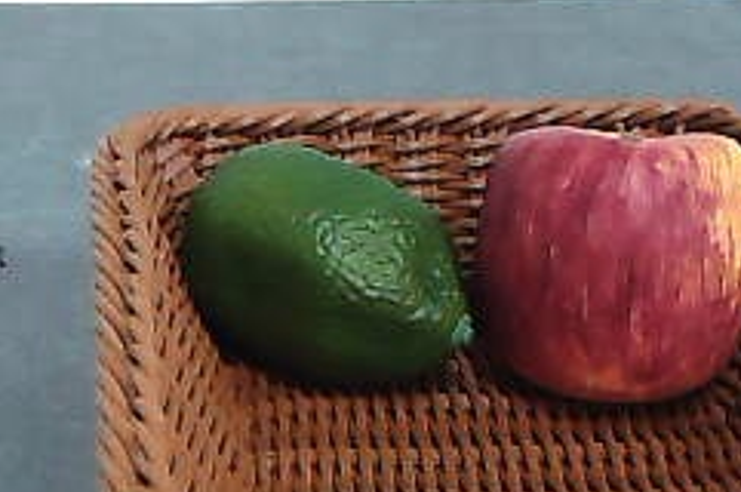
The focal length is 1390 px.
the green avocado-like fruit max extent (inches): 3.1
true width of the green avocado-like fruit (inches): 2.2
